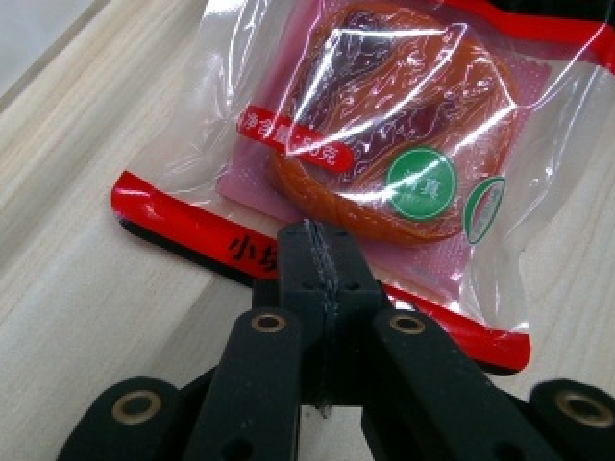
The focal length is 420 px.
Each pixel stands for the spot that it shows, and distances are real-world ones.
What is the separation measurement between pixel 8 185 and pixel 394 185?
0.10 metres

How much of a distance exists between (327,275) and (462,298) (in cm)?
5.6

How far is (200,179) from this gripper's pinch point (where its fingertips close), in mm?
37

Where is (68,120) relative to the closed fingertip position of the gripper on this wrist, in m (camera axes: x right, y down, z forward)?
(-0.070, -0.040, 0.001)

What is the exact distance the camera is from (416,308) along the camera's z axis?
0.319 feet

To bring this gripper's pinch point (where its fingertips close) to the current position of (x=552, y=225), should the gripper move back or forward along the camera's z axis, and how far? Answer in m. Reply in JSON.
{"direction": "forward", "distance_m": 0.024}

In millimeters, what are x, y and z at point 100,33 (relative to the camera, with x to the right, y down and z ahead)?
(-66, -63, 127)

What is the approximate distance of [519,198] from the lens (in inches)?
5.41

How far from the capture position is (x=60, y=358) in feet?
0.31

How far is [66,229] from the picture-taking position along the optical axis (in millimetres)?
105

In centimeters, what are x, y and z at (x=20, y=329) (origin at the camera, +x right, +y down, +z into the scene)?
(-7.0, 2.4, 9.6)

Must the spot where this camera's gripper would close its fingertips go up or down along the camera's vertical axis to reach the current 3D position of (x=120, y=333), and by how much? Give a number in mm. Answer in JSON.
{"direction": "down", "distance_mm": 18}

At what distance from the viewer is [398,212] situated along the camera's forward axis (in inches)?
4.31

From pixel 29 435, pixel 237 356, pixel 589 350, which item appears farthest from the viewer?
pixel 589 350

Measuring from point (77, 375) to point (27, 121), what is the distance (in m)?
0.07

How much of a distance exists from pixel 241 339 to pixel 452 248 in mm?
71

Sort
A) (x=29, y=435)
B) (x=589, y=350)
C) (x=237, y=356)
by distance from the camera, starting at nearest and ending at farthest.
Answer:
(x=237, y=356)
(x=29, y=435)
(x=589, y=350)

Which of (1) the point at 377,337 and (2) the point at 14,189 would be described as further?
(2) the point at 14,189

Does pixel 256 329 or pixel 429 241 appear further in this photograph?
pixel 429 241

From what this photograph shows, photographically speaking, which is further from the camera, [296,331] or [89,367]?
[89,367]

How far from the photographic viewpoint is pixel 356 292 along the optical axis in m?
0.07

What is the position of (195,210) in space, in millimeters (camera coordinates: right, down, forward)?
(-29, -5, 106)

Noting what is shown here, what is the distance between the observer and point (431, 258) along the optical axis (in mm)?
107

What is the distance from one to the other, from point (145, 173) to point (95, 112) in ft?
0.08

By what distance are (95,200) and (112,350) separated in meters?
0.04

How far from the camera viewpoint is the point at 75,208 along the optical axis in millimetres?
108

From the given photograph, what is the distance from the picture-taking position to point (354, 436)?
0.10 metres
